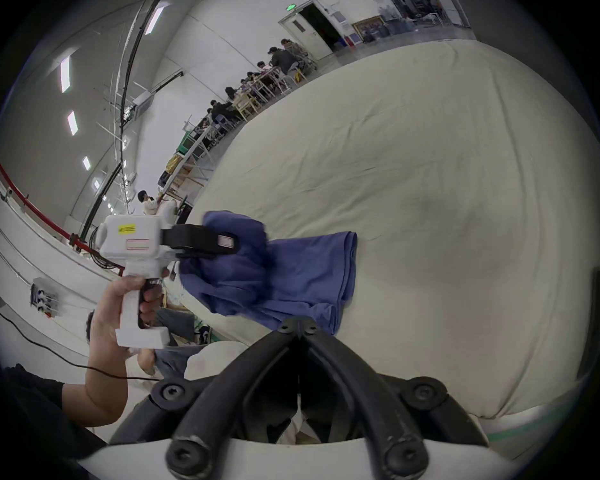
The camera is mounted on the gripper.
Tell me by how much the spot at (x=292, y=100) is farther from the camera than the spot at (x=339, y=273). I need it in cm. Roughly is fine. Number only.

65

Report the depth difference of the spot at (x=358, y=138) with respect to the spot at (x=250, y=280). I need it in cm. Roughly is fine. Number only.

9

Please compute the straight-line distance between the spot at (x=285, y=174) and the spot at (x=358, y=138). I need it in cm. Roughly is fine. Number only.

22

Checking: how far is the spot at (x=178, y=156) from my camera right now, in cm? Roughly is fine. Number only.

99

Depth of the spot at (x=189, y=332) from the viewer, in cm? Roughly is fine. Number only.

104

